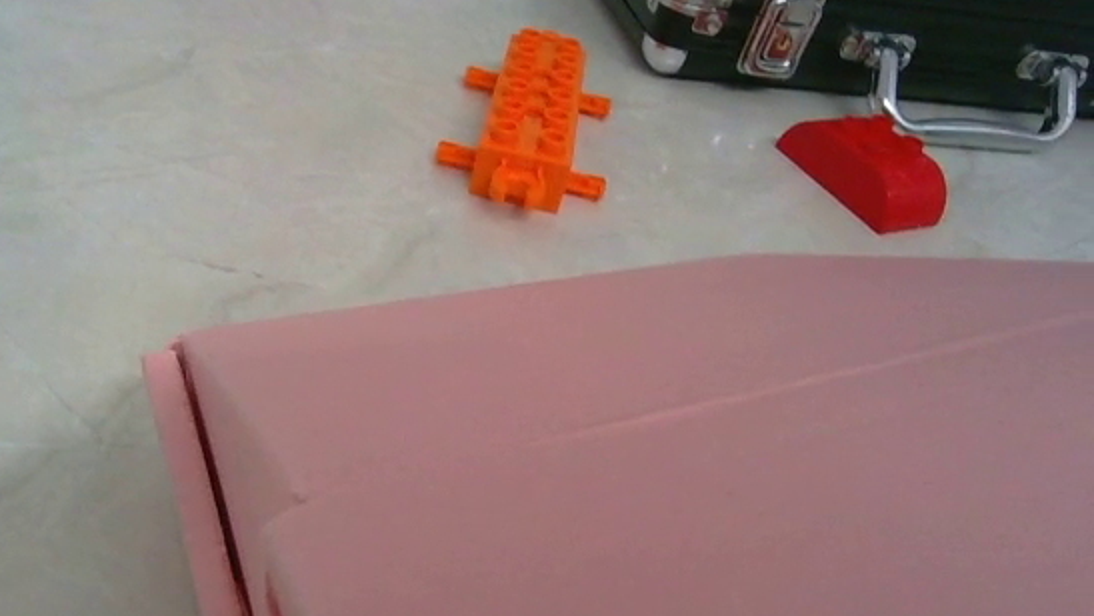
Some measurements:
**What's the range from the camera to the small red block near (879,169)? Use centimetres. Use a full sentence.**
The small red block near (879,169) lies at roughly 28.9 cm from the camera.

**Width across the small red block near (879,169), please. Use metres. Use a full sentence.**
The width across the small red block near (879,169) works out to 0.033 m.

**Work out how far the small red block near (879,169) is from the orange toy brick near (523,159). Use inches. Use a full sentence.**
Measured in 3D, the distance from the small red block near (879,169) to the orange toy brick near (523,159) is 5.5 in.

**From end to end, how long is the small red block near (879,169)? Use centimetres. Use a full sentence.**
Physically, the small red block near (879,169) is about 6.0 cm in length.

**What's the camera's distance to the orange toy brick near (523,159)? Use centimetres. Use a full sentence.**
The distance between the lens and the orange toy brick near (523,159) is 25.7 cm.

